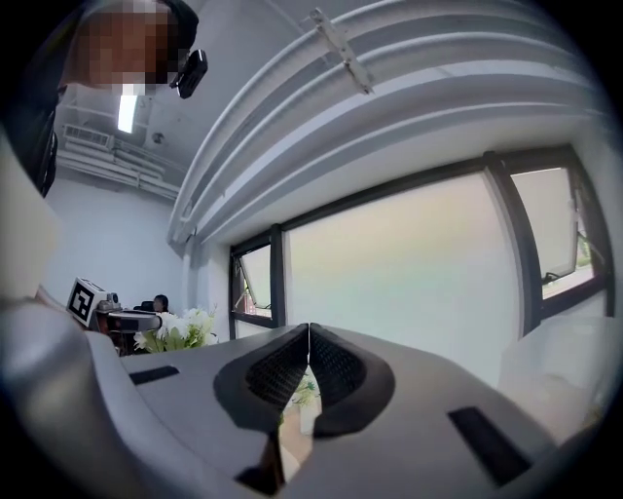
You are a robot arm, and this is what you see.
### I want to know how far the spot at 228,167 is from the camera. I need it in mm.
834

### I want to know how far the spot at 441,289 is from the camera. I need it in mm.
593

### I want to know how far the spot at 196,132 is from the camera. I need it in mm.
1158

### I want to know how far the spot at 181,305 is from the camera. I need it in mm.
1716

